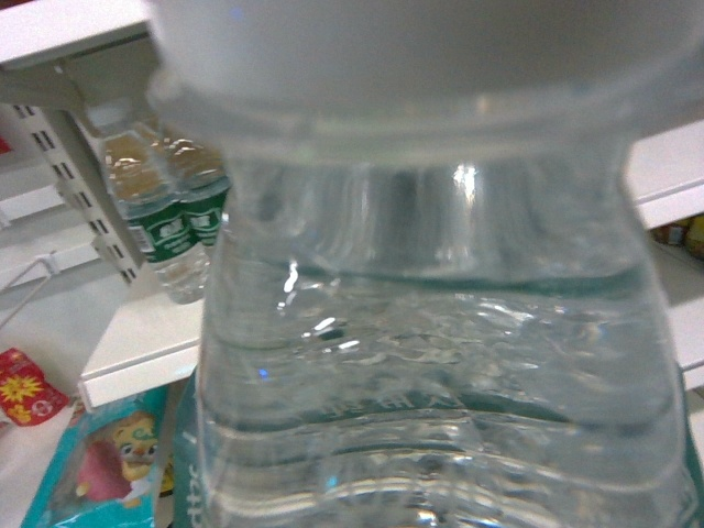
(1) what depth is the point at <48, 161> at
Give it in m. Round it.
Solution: approximately 0.66 m
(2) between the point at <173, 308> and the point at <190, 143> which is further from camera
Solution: the point at <173, 308>
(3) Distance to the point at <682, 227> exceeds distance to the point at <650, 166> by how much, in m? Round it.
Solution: approximately 0.30 m
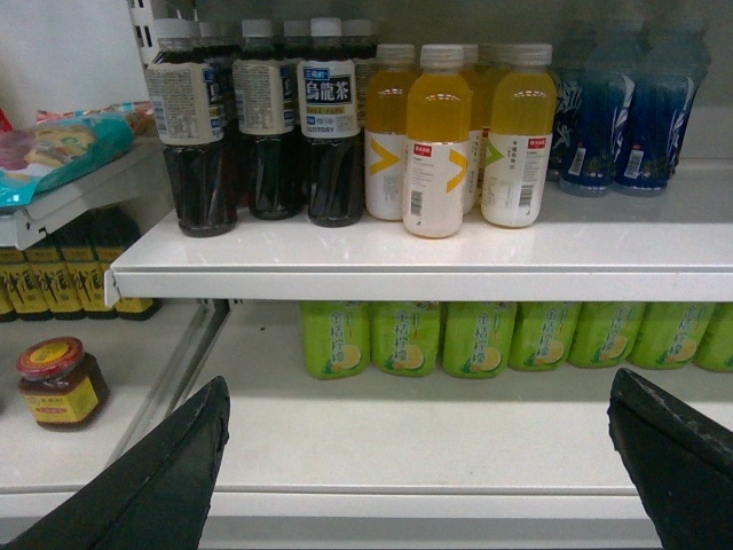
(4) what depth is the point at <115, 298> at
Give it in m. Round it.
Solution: approximately 0.45 m
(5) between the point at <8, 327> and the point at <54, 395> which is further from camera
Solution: the point at <8, 327>
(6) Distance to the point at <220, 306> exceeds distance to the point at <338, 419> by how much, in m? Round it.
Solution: approximately 0.28 m
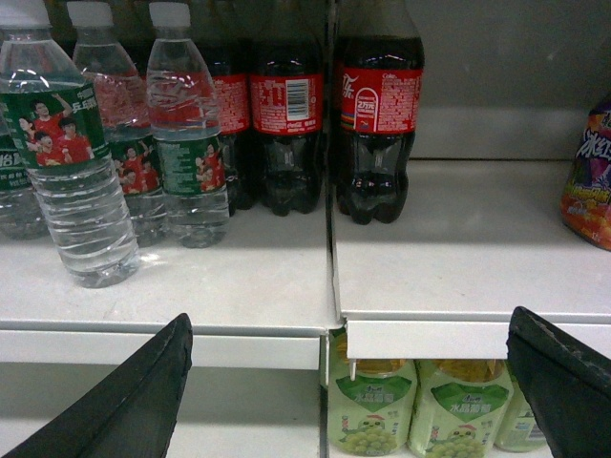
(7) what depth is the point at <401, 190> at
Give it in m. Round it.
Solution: approximately 0.41 m
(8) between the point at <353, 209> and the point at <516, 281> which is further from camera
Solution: the point at <353, 209>
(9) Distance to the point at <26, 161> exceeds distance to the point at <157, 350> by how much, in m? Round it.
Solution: approximately 0.19 m
